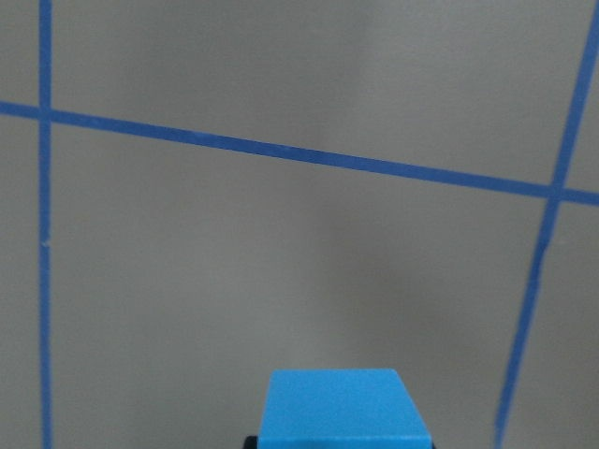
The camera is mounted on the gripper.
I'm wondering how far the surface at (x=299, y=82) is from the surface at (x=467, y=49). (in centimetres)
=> 12.2 cm.
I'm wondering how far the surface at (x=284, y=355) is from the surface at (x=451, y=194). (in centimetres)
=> 18.9 cm.
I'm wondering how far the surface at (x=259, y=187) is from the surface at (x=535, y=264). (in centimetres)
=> 22.1 cm.
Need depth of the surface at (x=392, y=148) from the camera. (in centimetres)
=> 32.3 cm.
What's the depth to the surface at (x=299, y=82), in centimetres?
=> 31.9 cm.
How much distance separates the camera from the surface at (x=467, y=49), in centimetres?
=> 30.5 cm.
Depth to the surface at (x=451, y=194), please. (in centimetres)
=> 32.7 cm.
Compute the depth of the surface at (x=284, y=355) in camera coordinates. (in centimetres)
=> 36.6 cm.
